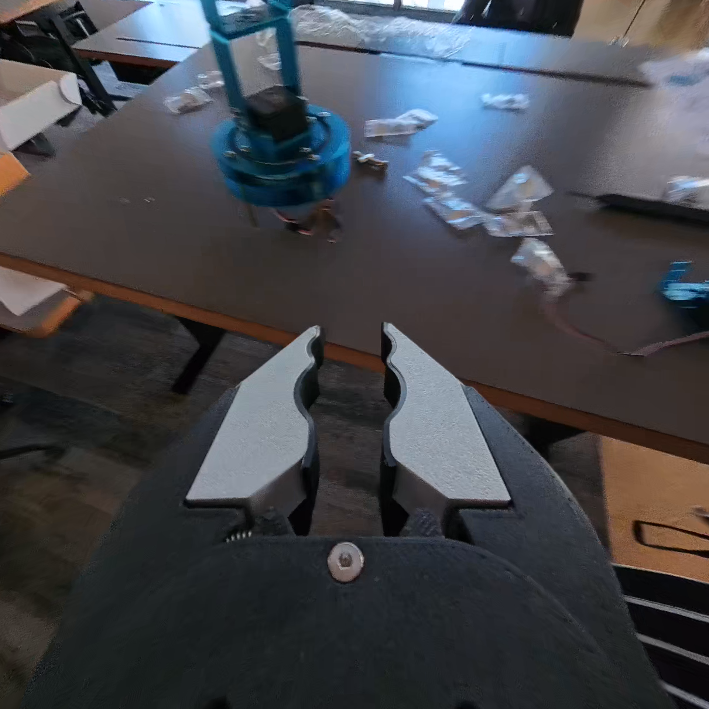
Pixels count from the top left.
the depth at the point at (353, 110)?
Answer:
0.435 m or so.
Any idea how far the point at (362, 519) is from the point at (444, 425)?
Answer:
Roughly 1.161 m.
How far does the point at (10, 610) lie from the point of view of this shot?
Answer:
Estimated at 0.993 m.
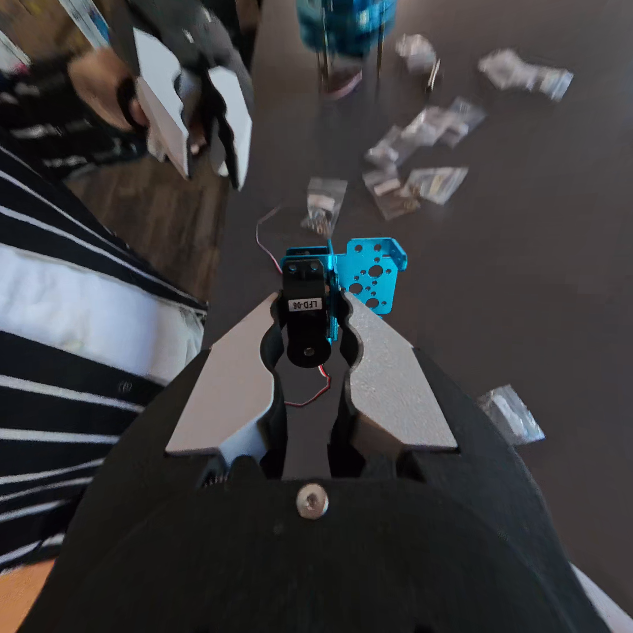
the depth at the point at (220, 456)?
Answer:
0.063 m or so.
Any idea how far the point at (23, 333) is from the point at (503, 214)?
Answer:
Roughly 0.446 m.
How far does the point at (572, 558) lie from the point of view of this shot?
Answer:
Estimated at 0.180 m.
